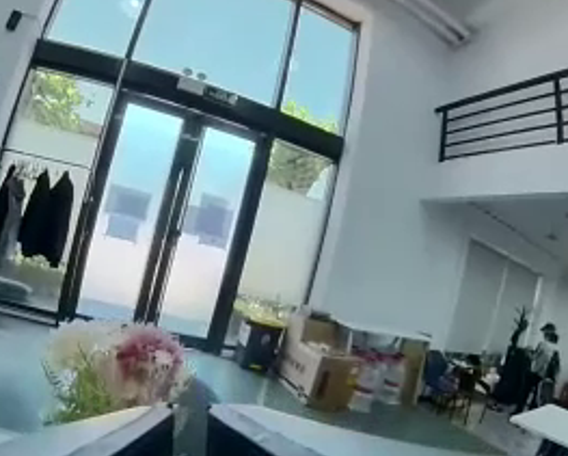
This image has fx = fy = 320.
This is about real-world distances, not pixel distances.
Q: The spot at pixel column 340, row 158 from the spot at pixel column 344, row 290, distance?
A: The distance is about 157.6 centimeters.
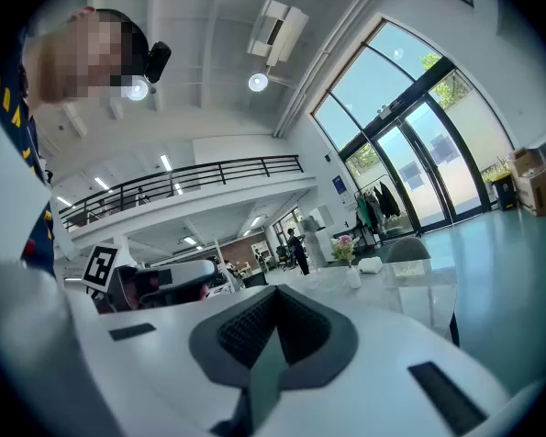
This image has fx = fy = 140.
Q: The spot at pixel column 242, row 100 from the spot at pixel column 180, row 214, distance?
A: The distance is about 429.8 centimeters.
